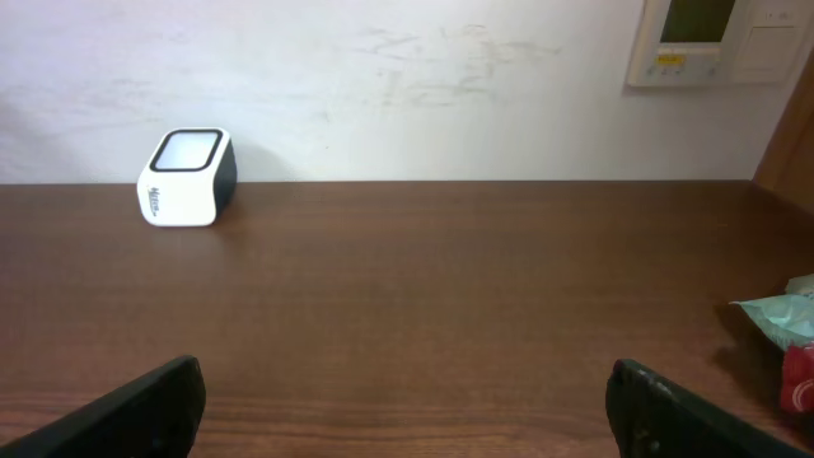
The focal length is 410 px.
### Is the teal packet on the gripper's right or left side?
right

### What is the depth gap between the gripper fingertips and the teal packet, along the approach direction only (inches)?
7.5

